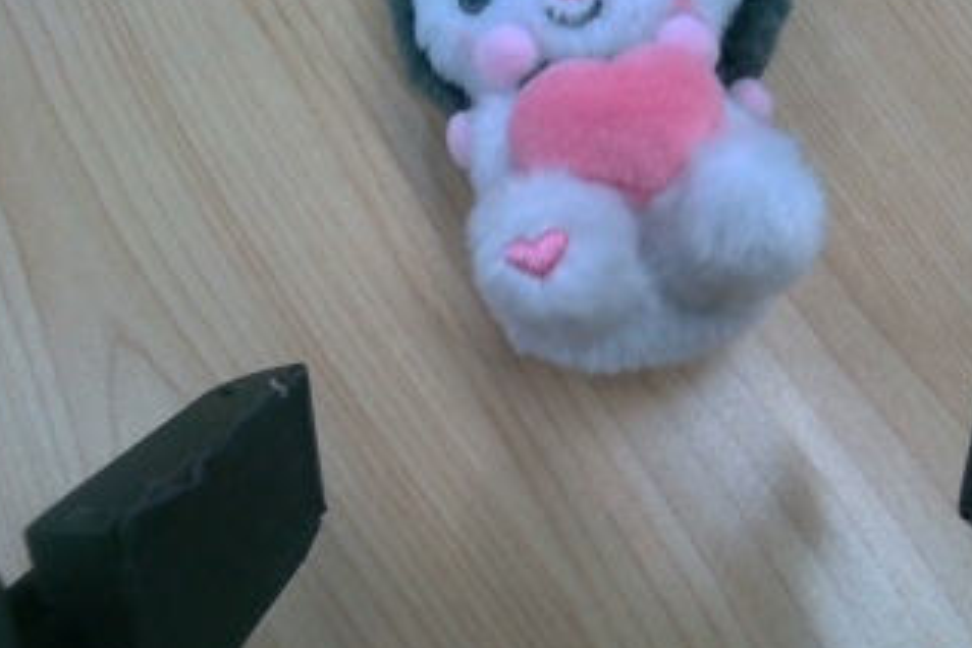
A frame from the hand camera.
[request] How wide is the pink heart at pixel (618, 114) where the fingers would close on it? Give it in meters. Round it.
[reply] About 0.03m, judging by the image.
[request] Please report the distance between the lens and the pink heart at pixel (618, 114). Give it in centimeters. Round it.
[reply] Depth: 9cm.
